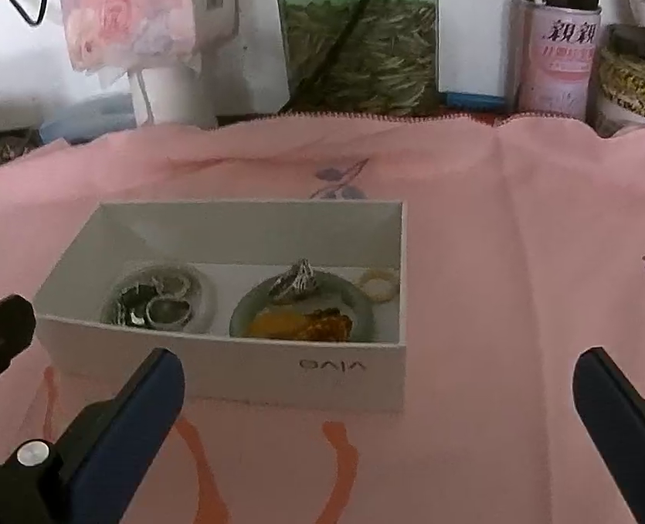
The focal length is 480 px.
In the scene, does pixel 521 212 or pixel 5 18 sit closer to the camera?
pixel 521 212

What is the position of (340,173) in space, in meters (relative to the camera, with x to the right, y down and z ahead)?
(0.012, -0.063, 0.336)

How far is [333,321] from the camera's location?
0.21m

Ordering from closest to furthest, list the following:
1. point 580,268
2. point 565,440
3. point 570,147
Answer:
point 565,440 < point 580,268 < point 570,147

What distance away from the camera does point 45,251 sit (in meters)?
0.31

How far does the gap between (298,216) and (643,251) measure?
208 millimetres

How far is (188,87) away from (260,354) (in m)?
0.27

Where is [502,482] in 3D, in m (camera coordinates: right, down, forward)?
(0.069, 0.090, 0.165)

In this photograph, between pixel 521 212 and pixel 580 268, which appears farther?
pixel 521 212

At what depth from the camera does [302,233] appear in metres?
0.26

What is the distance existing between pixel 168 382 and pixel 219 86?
0.39m

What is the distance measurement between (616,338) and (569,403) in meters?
0.05

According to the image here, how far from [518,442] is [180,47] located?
32.2cm

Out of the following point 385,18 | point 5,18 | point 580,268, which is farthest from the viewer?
point 5,18

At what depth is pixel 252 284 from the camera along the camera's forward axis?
0.27 m

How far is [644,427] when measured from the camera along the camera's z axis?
68 mm

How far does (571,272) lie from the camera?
241 millimetres

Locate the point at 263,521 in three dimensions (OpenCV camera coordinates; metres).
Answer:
(-0.026, 0.103, 0.168)

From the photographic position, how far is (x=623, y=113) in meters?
0.28

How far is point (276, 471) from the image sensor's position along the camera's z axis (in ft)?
0.60

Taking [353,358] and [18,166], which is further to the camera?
[18,166]

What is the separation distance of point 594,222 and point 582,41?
13.4 cm

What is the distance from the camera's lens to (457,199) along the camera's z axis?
0.30m
